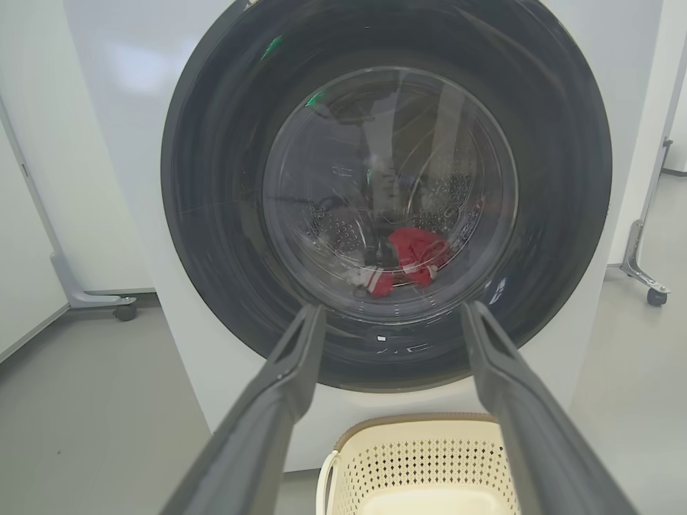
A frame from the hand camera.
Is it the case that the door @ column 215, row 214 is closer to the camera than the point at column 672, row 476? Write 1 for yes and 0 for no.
1
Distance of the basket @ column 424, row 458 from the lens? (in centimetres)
Roughly 49.8 centimetres from the viewpoint.
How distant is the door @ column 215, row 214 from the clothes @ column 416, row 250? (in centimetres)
Looks like 25.8 centimetres.
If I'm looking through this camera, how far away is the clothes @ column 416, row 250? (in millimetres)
The clothes @ column 416, row 250 sits about 484 millimetres away.
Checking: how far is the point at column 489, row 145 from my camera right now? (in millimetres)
I'd estimate 366 millimetres.
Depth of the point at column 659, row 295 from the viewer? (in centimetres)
I'd say 90.0 centimetres.
